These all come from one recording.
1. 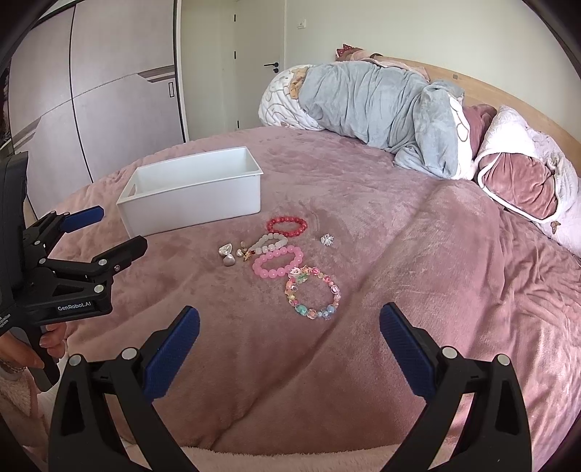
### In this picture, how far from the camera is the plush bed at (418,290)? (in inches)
10.0 inches

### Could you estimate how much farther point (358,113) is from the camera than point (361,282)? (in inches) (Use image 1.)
20.8 inches

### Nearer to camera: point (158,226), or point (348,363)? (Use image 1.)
point (348,363)

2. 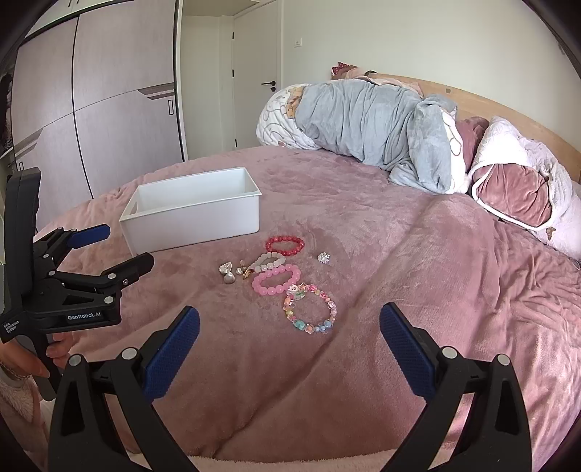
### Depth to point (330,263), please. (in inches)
14.3 inches

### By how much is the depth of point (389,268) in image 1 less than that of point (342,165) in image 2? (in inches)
23.7 inches

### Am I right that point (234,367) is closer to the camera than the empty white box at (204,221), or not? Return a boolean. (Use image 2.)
true

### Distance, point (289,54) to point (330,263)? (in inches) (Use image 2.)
82.3 inches

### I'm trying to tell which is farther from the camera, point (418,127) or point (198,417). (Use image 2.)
point (418,127)

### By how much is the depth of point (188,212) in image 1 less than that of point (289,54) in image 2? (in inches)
43.8 inches

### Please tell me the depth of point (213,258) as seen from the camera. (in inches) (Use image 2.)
15.3 inches

